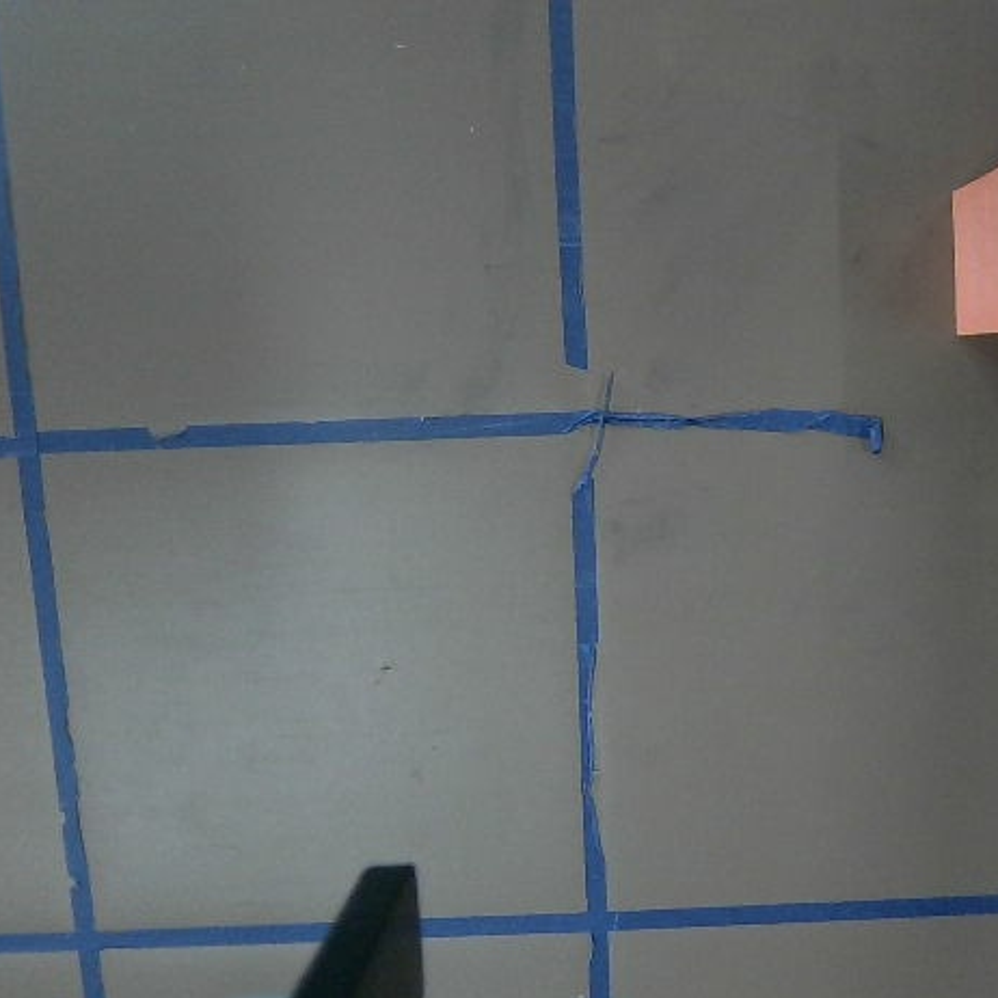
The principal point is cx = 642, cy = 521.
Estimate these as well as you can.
Could you estimate how far the blue tape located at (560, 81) is from the gripper's fingertips in each direction? Please give signed x, y, z in meters, where the axes are x right, y down, z forward.
Answer:
(-0.047, -0.243, 0.261)
